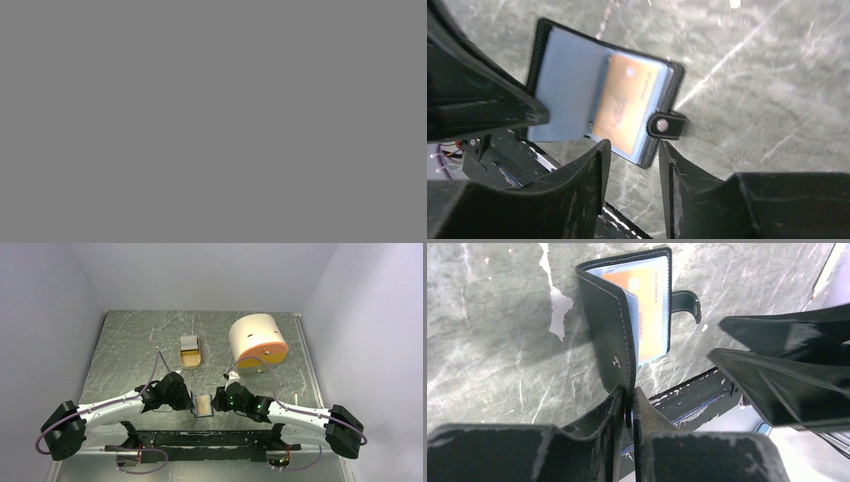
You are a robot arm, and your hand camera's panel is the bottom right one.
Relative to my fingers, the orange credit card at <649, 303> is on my right.
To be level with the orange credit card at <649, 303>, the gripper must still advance 7.4 centimetres.
